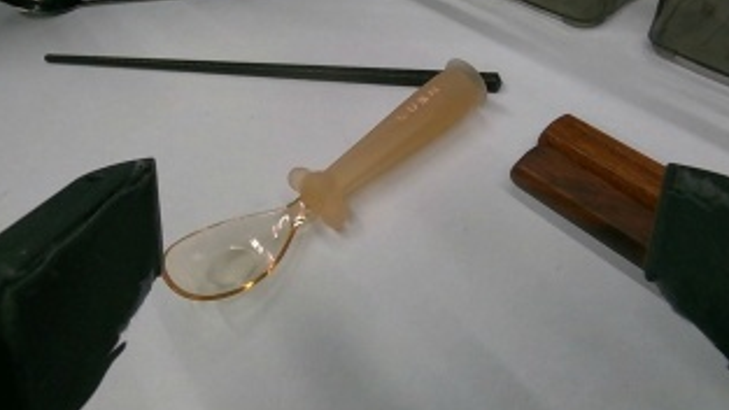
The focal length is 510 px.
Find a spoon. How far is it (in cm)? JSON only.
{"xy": [227, 257], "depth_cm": 16.9}
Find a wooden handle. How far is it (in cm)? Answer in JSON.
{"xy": [583, 173], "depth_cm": 15.7}
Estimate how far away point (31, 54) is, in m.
0.286
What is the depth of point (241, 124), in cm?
21.4
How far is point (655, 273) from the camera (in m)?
0.085
